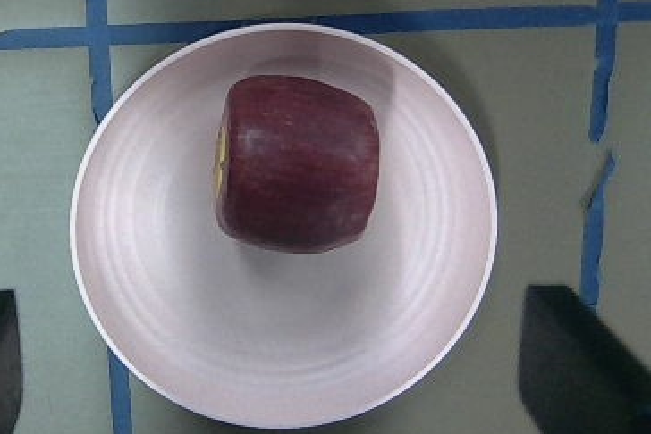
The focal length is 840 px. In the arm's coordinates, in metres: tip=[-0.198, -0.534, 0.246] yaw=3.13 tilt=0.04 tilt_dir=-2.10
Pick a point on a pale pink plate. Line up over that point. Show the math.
Pale pink plate: at (254, 336)
Spot straight below the gripper: (239, 130)
Offset right in the picture ≈ 0.008 m
Offset up in the picture ≈ -0.120 m
Picture right, in the arm's axes = (cos(yaw), sin(yaw)) = (cos(3.13), sin(3.13)) = (-1.000, 0.012)
Picture up, in the arm's axes = (-sin(yaw), cos(yaw)) = (-0.012, -1.000)
Move = offset right × picture right + offset up × picture up = 0.008 × (-1.000, 0.012) + (-0.120) × (-0.012, -1.000) = (-0.007, 0.120) m
Goal = tip + move = (-0.198, -0.534) + (-0.007, 0.120) = (-0.205, -0.414) m
Length of the move = √((-0.007)² + 0.120²) = 0.120 m
Lined up already (within 0.02 m)? 0.120 ≥ 0.02, so no
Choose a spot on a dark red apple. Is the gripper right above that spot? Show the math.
Dark red apple: at (297, 143)
Spot straight below the gripper: (239, 130)
Offset right in the picture ≈ 0.023 m
Offset up in the picture ≈ -0.005 m
Picture right, in the arm's axes = (cos(yaw), sin(yaw)) = (cos(3.13), sin(3.13)) = (-1.000, 0.012)
Picture up, in the arm's axes = (-sin(yaw), cos(yaw)) = (-0.012, -1.000)
Move = offset right × picture right + offset up × picture up = 0.023 × (-1.000, 0.012) + (-0.005) × (-0.012, -1.000) = (-0.023, 0.005) m
Goal = tip + move = (-0.198, -0.534) + (-0.023, 0.005) = (-0.221, -0.529) m
Length of the move = √((-0.023)² + 0.005²) = 0.024 m
Lined up (within 0.02 m)? 0.024 ≥ 0.02, so no
